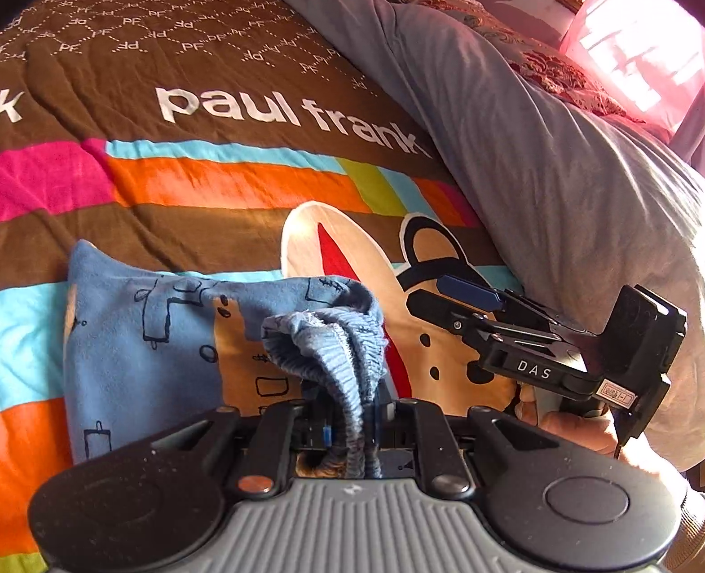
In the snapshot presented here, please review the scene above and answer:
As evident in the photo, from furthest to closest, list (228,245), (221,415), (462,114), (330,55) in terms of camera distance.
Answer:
(330,55) > (462,114) > (228,245) > (221,415)

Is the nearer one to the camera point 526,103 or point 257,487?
point 257,487

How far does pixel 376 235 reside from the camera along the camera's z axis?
35.2 centimetres

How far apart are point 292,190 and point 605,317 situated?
38.3 cm

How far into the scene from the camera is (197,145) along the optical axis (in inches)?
11.13

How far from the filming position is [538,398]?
216 mm

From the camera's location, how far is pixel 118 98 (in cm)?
25.2

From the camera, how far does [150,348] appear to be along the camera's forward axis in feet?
0.46

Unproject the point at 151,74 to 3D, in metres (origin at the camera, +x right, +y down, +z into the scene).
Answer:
(-0.245, -0.266, 0.291)

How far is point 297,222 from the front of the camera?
0.30 metres

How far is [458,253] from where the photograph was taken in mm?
427

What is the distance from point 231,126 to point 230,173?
7.5 cm

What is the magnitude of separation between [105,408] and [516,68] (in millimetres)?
698

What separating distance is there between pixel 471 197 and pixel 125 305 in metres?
0.49

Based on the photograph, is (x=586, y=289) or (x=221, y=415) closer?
(x=221, y=415)

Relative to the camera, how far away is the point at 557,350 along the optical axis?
0.18m

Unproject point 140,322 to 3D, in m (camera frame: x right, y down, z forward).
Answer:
(-0.107, 0.017, 0.142)

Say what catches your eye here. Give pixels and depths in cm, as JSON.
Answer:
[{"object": "light blue printed pants", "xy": [144, 346], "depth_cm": 13.8}, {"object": "grey duvet", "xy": [552, 166], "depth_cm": 34.3}, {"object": "brown striped bedspread", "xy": [243, 184], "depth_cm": 29.2}]
